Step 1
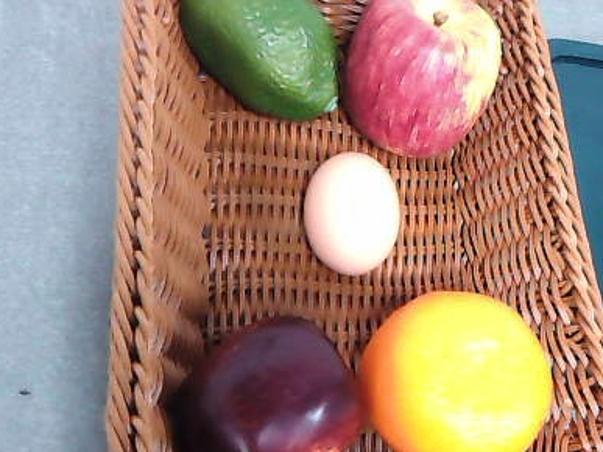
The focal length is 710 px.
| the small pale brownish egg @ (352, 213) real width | 4.2 centimeters. |
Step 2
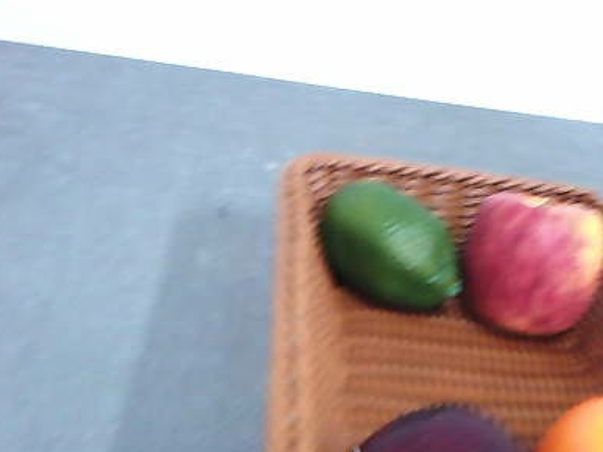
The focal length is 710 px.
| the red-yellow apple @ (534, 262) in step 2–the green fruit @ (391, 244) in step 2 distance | 7.0 centimeters. |
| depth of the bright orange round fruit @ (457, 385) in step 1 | 26.4 centimeters. |
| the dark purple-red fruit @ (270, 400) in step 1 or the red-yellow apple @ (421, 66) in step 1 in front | The dark purple-red fruit. |
